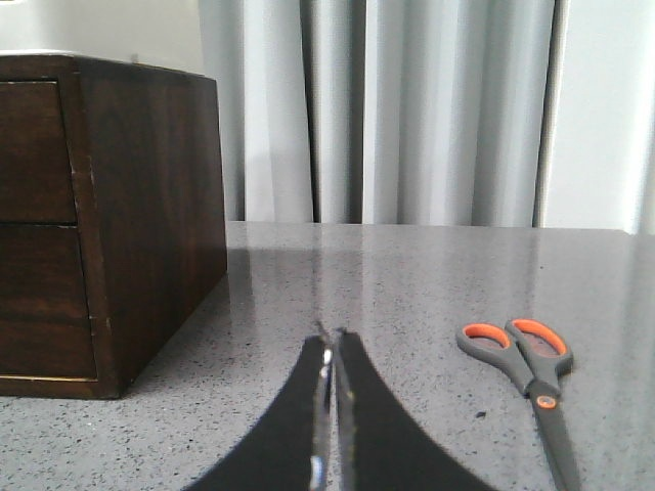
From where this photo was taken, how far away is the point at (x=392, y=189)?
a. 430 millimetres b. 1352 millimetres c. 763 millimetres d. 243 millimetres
c
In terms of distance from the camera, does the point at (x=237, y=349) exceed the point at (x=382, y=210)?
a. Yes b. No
b
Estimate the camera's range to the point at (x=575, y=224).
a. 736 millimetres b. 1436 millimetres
a
